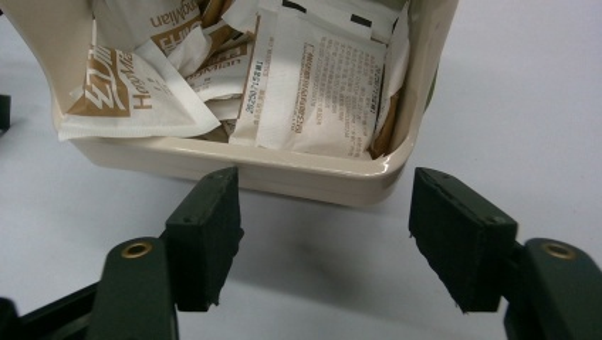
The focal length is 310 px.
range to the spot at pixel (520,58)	21.3 cm.
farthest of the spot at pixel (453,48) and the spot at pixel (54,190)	The spot at pixel (453,48).
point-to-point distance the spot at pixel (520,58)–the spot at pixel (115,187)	27.6 cm.
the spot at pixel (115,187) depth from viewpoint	17.5 cm.
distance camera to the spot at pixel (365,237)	14.3 cm.
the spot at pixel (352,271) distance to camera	13.4 cm.
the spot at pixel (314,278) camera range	13.4 cm.
